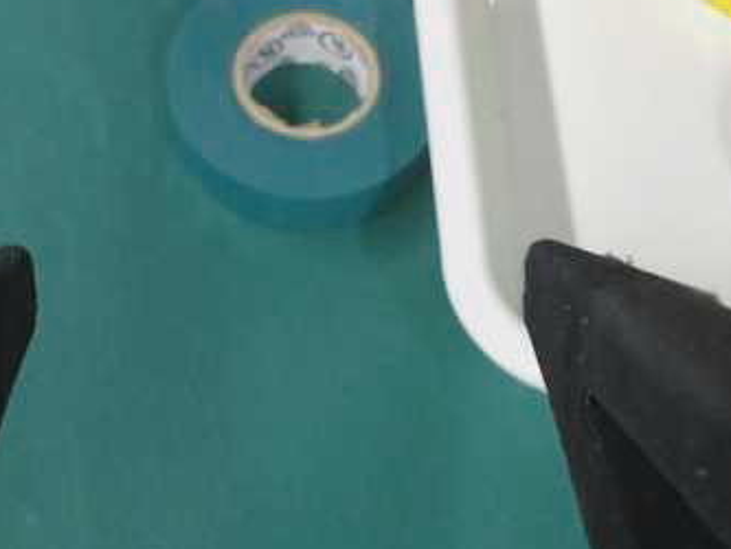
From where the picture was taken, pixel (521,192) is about 0.359 m away.
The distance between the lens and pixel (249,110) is 0.346 m.
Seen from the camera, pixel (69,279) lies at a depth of 0.339 m.
